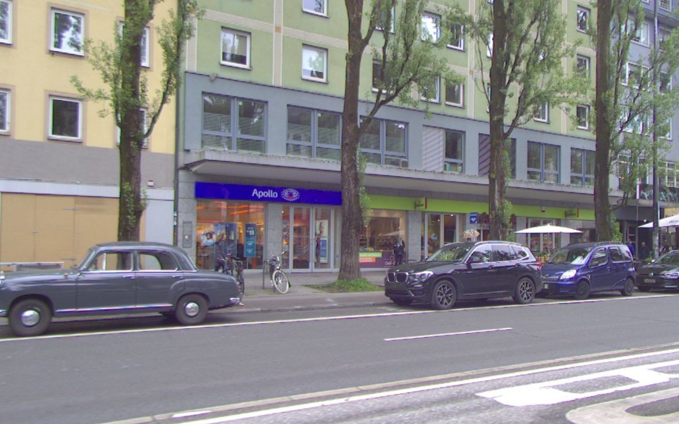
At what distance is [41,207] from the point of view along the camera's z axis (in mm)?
18976

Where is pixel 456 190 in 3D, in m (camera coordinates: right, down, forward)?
(6.07, -1.07, 27.68)

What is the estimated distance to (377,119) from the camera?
25.8 metres

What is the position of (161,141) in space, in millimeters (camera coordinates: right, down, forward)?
(-6837, -2590, 21028)

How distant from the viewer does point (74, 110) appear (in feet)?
64.5

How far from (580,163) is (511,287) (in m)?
21.6

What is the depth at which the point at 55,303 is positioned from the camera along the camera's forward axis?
9.21 meters

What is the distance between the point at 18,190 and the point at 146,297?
1167 centimetres

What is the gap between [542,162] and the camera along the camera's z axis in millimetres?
37469

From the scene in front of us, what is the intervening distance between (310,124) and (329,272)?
6.49m

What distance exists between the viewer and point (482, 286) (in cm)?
1373

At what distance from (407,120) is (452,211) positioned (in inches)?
201

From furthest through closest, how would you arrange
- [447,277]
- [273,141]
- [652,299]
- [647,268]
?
[273,141]
[647,268]
[652,299]
[447,277]

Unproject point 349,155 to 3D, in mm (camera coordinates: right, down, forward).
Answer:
(351, -1831, 18160)

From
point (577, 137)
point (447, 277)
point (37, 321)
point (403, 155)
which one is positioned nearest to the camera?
point (37, 321)

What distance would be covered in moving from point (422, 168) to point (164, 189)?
36.9ft

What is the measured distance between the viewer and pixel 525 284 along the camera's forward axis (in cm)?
1464

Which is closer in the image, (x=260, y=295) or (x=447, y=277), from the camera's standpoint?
(x=447, y=277)

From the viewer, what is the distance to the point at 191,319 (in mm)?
10302

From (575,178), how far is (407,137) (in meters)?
13.7

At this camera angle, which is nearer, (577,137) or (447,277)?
(447,277)

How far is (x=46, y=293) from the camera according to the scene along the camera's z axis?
9193 mm

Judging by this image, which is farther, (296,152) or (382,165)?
(382,165)
